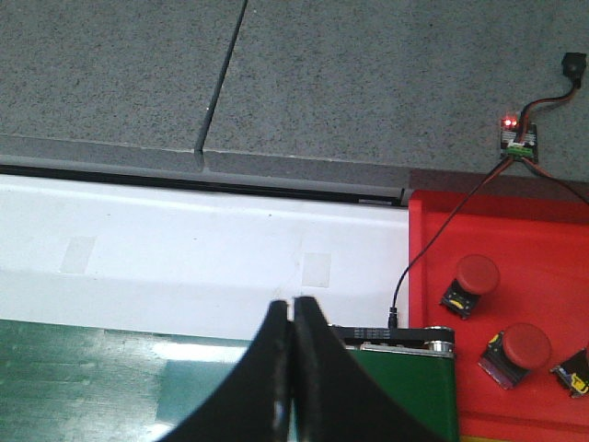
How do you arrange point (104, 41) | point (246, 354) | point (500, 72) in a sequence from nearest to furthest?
point (246, 354) → point (500, 72) → point (104, 41)

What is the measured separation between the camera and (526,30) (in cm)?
54.7

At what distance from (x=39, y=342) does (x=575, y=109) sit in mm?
573

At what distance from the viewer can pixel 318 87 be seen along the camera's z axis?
1.696 ft

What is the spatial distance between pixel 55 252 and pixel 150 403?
0.254m

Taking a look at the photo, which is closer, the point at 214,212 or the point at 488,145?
the point at 488,145

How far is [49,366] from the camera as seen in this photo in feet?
1.302

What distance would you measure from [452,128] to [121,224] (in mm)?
395

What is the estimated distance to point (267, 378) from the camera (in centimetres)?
7.8

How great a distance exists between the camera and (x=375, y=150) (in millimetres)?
465

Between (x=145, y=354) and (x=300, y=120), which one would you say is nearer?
(x=145, y=354)

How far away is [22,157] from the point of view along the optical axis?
57.0cm

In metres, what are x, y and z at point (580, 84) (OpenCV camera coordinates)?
(0.310, -0.135, 0.490)

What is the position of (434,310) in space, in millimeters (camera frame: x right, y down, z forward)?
(147, 103, 467)

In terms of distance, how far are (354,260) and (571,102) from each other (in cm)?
28.4

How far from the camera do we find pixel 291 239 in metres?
0.526

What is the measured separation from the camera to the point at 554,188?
450mm

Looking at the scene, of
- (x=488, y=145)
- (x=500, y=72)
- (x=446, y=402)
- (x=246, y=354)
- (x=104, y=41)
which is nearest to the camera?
(x=246, y=354)

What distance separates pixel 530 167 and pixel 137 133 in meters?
0.404

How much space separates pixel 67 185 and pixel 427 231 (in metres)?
0.452

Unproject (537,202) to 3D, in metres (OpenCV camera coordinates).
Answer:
(0.261, -0.009, 0.487)

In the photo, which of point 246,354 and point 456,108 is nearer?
point 246,354

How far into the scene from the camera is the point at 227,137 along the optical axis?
1.589 ft
